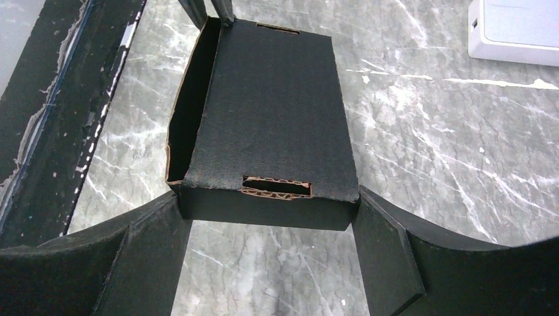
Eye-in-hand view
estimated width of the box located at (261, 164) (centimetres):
9
